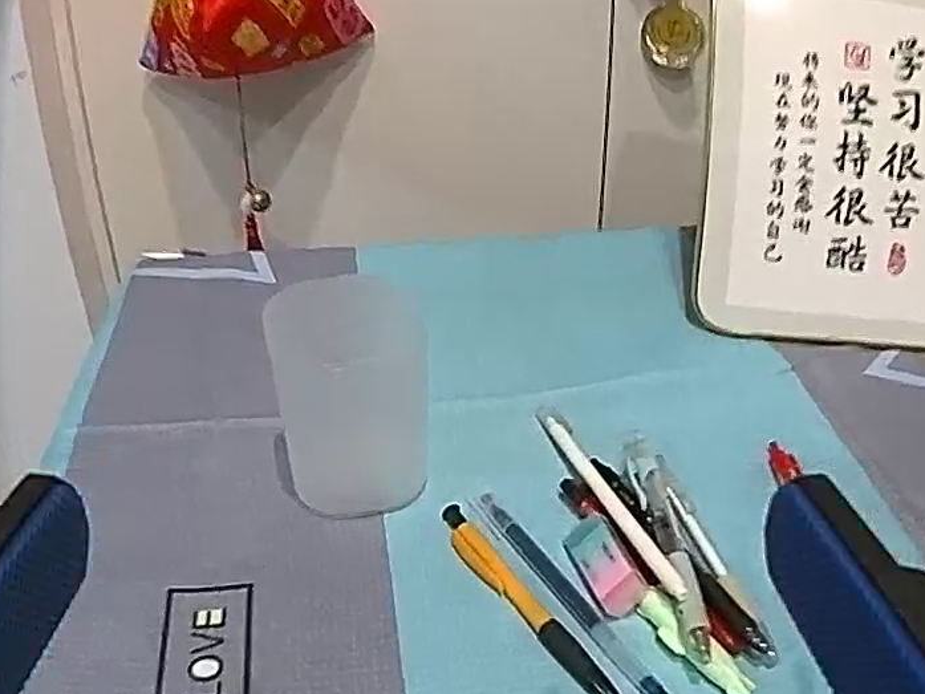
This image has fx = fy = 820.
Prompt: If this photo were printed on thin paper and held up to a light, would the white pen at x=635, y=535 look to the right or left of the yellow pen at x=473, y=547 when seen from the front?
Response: right

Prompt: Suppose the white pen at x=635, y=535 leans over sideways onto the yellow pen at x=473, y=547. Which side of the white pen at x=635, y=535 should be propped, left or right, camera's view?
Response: left

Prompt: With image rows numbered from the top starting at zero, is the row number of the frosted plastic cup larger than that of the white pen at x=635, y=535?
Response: no

